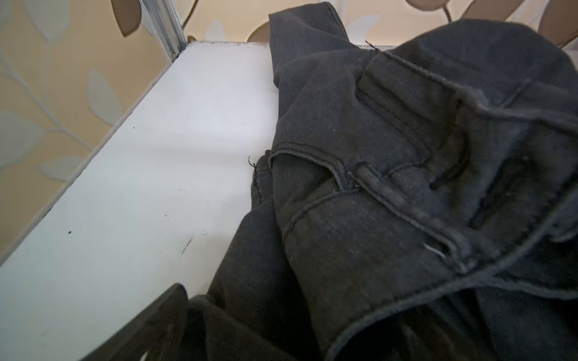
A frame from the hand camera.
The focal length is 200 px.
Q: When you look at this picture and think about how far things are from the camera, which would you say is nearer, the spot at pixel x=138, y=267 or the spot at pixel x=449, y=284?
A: the spot at pixel x=449, y=284
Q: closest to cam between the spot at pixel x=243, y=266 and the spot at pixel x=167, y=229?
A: the spot at pixel x=243, y=266
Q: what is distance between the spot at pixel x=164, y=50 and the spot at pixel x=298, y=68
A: about 33.4 cm
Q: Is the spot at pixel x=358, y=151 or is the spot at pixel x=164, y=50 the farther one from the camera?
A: the spot at pixel x=164, y=50
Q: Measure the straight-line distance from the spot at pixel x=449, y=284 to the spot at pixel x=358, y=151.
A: about 7.0 cm
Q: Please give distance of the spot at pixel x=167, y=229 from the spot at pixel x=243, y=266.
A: about 10.4 cm
